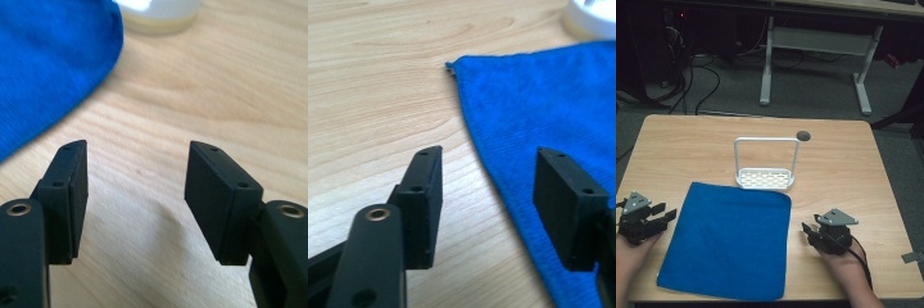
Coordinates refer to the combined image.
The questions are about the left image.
1. Relative to the camera, is the spot at (129, 280) nearer than the spot at (82, 44)? (yes/no)
Yes
2. The spot at (141, 53) — depth? Reply in plain English.
The camera is 17.9 cm from the spot at (141, 53).
3. delta depth the spot at (7, 37) vs the spot at (277, 249)? Reply in plain English.
10.1 cm.
4. Estimate the camera's range to the spot at (213, 177). Reply in plain English.
Roughly 8.4 cm from the viewpoint.
5. Estimate the camera's range to the spot at (181, 72). Reply in plain English.
Depth: 17.4 cm.
6. how far the spot at (141, 53) from the spot at (213, 177)
Reply in plain English.
I get 12.1 cm.
